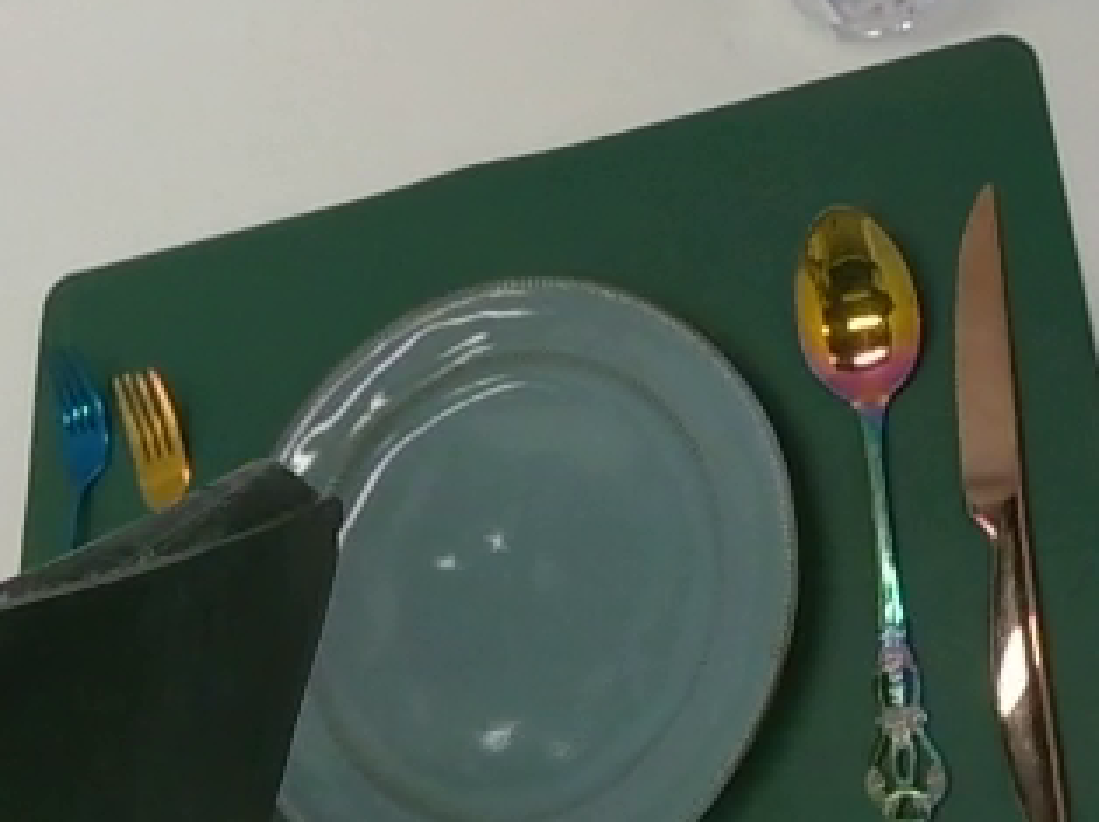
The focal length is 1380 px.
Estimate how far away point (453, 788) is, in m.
0.471
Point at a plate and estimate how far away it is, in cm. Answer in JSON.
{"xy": [558, 627], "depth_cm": 48.0}
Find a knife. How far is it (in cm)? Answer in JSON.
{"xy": [985, 330], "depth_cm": 46.7}
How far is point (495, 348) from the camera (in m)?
0.516
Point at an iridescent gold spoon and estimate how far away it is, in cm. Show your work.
Position in the image: (855, 292)
Edge pixels: (842, 207), (930, 819)
Size in the image = sqrt((930 - 842)^2 + (819 - 207)^2) = 618 px
True size: about 20.0 cm
Distance = focal length * true size / size in the image = 1380 * 20.0 / 618 = 44.7 cm
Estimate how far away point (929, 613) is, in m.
0.446
